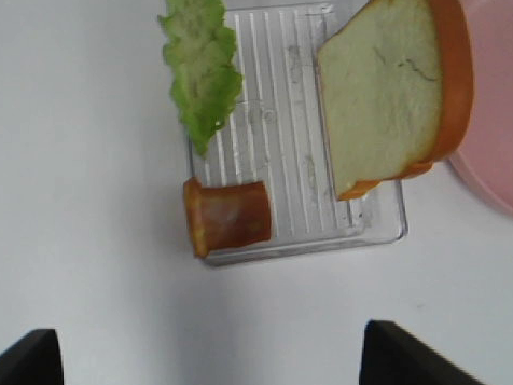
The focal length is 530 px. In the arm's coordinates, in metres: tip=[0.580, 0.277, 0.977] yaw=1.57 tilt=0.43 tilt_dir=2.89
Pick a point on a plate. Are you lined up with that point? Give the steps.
Plate: at (503, 159)
Where the gripper would land: (159, 287)
Error right in the image ≈ 0.252 m
Error up in the image ≈ 0.096 m
Image right, in the arm's axes = (cos(yaw), sin(yaw)) = (cos(1.57), sin(1.57)) = (0.001, 1.000)
Image up, in the arm's axes = (-sin(yaw), cos(yaw)) = (-1.000, 0.001)
Move = error right × image right + error up × image up = 0.252 × (0.001, 1.000) + 0.096 × (-1.000, 0.001) = (-0.096, 0.252) m
Target = tip + move = (0.580, 0.277) + (-0.096, 0.252) = (0.484, 0.529) m
Distance to move = √((-0.096)² + 0.252²) = 0.270 m
Lined up (within 0.02 m)? 0.270 ≥ 0.02, so no
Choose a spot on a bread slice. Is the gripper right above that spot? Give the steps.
Bread slice: at (396, 68)
Where the gripper would land: (159, 287)
Error right in the image ≈ 0.122 m
Error up in the image ≈ 0.125 m
Image right, in the arm's axes = (cos(yaw), sin(yaw)) = (cos(1.57), sin(1.57)) = (0.001, 1.000)
Image up, in the arm's axes = (-sin(yaw), cos(yaw)) = (-1.000, 0.001)
Move = error right × image right + error up × image up = 0.122 × (0.001, 1.000) + 0.125 × (-1.000, 0.001) = (-0.125, 0.122) m
Target = tip + move = (0.580, 0.277) + (-0.125, 0.122) = (0.455, 0.399) m
Distance to move = √((-0.125)² + 0.122²) = 0.175 m
Lined up (within 0.02 m)? 0.175 ≥ 0.02, so no
